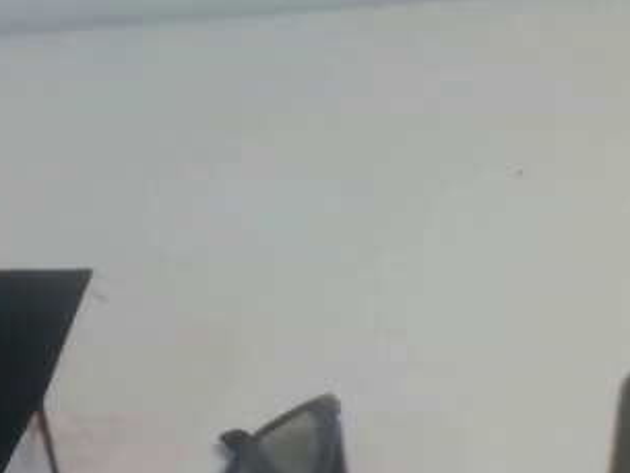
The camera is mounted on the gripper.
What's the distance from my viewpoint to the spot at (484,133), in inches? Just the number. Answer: 25.1
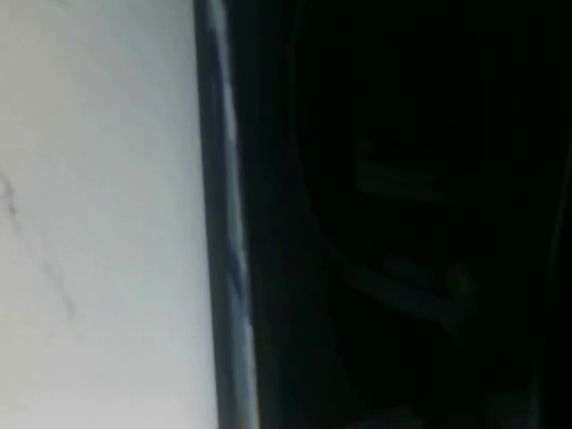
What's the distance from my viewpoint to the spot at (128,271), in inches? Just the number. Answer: 5.6
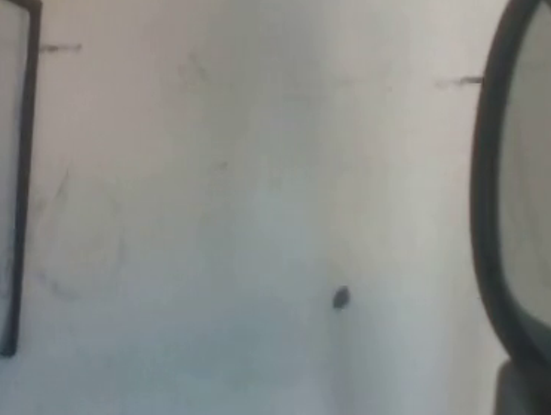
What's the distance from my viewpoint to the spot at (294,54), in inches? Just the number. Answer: 6.5
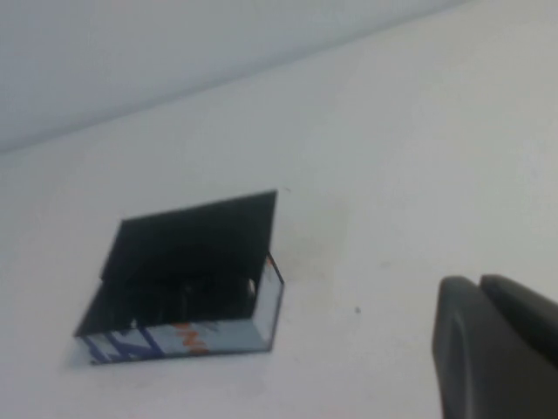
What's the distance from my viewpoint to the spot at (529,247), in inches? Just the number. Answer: 11.3
